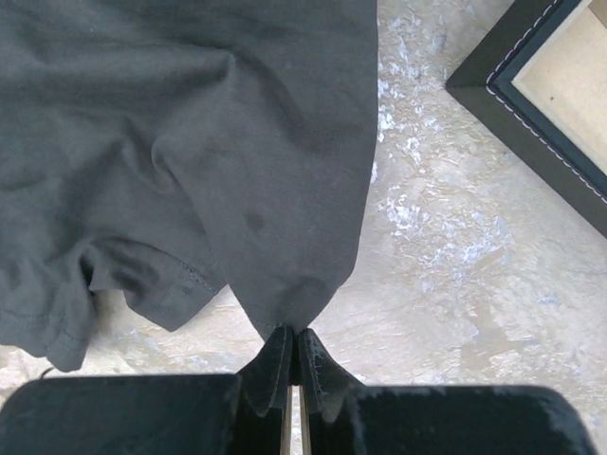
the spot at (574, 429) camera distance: 0.031 metres.
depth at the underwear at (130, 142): 0.184 metres.
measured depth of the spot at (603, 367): 0.240 metres.
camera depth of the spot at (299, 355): 0.110 metres.
